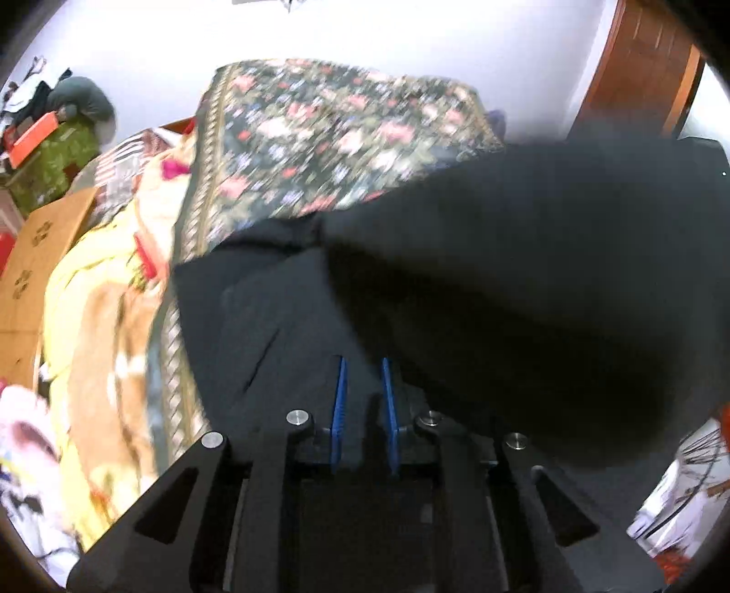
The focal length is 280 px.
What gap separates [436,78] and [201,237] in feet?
2.52

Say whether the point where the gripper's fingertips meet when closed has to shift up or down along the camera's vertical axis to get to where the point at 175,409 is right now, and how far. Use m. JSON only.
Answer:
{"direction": "down", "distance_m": 0.083}

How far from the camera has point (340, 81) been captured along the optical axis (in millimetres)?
547

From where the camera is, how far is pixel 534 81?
121.2cm

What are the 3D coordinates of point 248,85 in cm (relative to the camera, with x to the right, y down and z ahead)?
(-23.8, -42.1, 41.2)

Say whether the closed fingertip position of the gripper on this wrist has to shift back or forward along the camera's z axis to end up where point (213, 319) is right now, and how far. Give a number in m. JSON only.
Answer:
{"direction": "forward", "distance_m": 0.112}

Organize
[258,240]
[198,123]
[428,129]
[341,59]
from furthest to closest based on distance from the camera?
[341,59], [428,129], [198,123], [258,240]

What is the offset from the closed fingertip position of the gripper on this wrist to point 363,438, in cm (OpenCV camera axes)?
(-0.1, 4.8, 1.5)

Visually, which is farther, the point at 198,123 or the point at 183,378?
the point at 198,123

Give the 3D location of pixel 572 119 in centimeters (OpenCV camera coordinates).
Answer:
(161.9, -137.1, 142.5)

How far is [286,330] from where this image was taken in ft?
0.71

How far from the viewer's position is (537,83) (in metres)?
1.22

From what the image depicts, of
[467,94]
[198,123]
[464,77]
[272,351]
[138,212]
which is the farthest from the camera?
[464,77]

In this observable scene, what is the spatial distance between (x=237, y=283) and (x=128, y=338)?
0.15 metres

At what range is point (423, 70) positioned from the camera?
1139 mm

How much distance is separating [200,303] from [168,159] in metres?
0.39

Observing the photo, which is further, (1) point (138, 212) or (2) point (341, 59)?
(2) point (341, 59)

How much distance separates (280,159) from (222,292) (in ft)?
0.88

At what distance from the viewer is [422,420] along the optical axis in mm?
72

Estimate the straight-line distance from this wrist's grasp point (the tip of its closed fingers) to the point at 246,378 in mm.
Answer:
122

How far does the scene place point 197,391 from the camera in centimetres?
21.3

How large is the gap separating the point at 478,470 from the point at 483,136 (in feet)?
2.52

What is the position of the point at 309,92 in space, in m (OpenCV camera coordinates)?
(-0.121, -0.429, 0.477)

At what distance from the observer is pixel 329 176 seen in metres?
0.36

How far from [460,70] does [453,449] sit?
5.834 feet

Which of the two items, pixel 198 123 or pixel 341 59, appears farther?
pixel 341 59

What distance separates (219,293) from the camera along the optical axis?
25.4cm
